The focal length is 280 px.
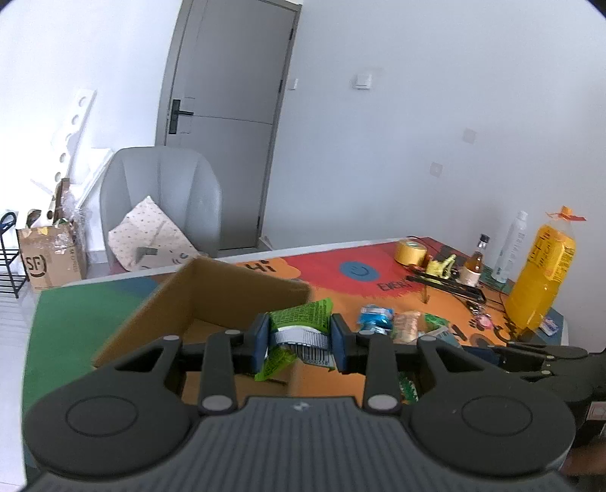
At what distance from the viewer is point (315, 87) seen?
157.0 centimetres

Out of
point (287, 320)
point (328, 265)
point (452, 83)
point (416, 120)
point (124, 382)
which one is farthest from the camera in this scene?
point (416, 120)

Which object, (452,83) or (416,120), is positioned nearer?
(452,83)

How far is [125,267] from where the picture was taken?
2.678 ft

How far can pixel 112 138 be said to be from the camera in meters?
1.369

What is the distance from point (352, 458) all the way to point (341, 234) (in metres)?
1.514

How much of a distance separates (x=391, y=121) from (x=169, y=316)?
49.10 inches

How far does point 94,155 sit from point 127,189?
0.792 metres

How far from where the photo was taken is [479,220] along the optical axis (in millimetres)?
885

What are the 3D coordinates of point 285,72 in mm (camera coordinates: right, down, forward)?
(-116, -1360, 1799)

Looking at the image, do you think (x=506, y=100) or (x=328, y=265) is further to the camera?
(x=506, y=100)

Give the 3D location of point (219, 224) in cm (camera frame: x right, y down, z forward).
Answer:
(-30.9, -11.0, 105.0)

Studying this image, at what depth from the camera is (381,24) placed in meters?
1.063

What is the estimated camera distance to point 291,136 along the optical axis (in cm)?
185.0

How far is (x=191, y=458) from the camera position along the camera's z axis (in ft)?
0.130

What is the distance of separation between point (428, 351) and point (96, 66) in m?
2.000

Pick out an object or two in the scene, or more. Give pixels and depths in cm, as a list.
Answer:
- tape roll [411, 253]: 69.2 cm
- big orange jug [542, 280]: 45.0 cm
- small bottle [474, 265]: 62.3 cm
- grey chair [163, 197]: 98.1 cm
- green snack packet [301, 322]: 14.0 cm
- cardboard box [212, 299]: 35.6 cm

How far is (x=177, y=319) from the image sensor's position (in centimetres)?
31.5
